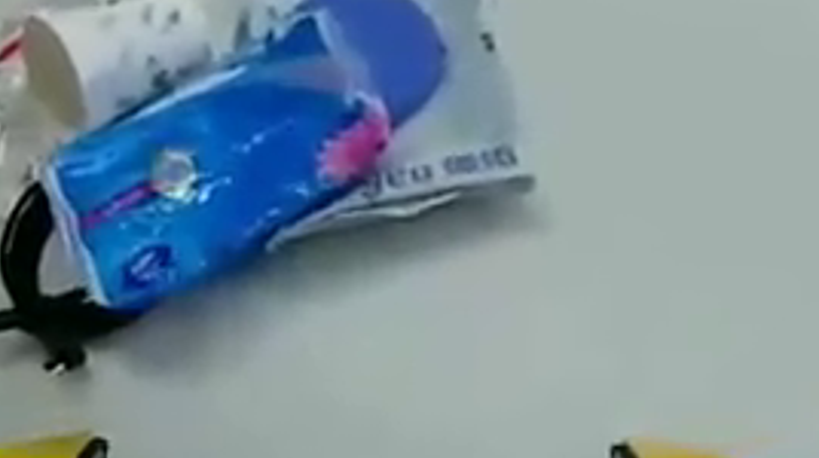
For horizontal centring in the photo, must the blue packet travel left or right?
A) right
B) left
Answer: A) right
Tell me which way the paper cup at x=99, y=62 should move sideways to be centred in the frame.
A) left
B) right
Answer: B) right
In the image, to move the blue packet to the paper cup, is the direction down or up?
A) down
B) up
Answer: B) up
